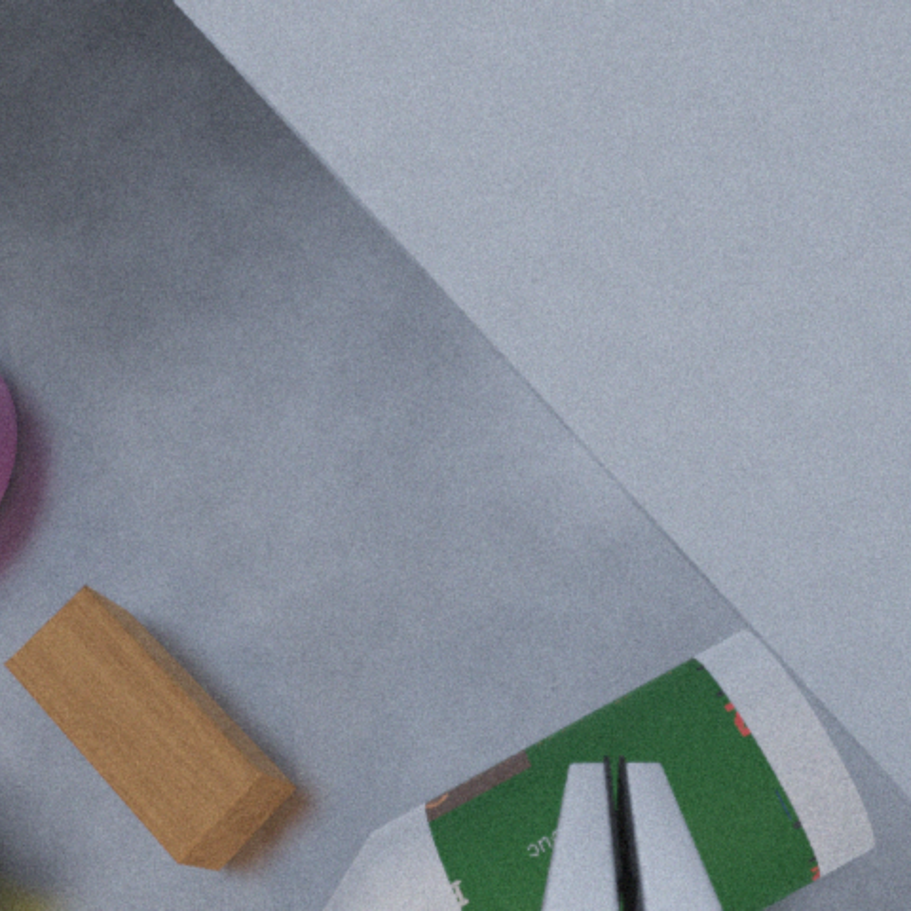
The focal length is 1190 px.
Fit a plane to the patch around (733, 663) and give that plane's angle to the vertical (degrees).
46
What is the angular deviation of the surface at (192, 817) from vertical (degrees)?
90
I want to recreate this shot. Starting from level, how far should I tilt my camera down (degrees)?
65
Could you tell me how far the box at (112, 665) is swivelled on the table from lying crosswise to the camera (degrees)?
44
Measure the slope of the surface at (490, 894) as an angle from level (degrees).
1
